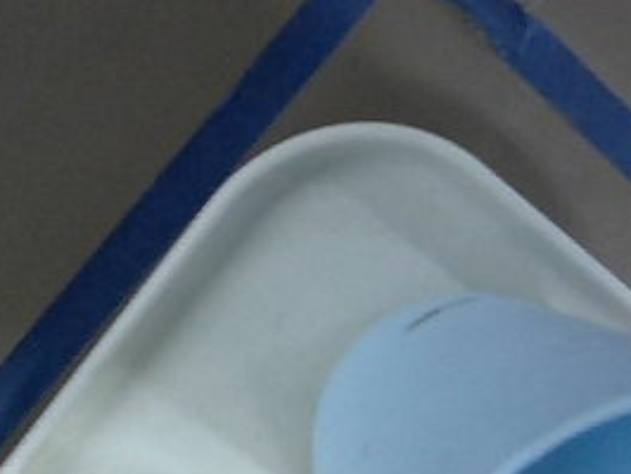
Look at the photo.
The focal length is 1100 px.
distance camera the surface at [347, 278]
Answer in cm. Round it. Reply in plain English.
The surface at [347, 278] is at a depth of 21 cm.
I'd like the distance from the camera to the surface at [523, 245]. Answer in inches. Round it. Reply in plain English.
The surface at [523, 245] lies at roughly 8 in from the camera.
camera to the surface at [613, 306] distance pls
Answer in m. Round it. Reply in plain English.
The estimated depth of the surface at [613, 306] from the camera is 0.22 m.
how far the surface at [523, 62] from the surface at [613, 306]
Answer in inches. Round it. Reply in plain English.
From the surface at [523, 62] to the surface at [613, 306] it is 2 in.
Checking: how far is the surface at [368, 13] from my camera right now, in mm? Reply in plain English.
The distance from the camera to the surface at [368, 13] is 205 mm.
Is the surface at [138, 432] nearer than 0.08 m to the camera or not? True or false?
False
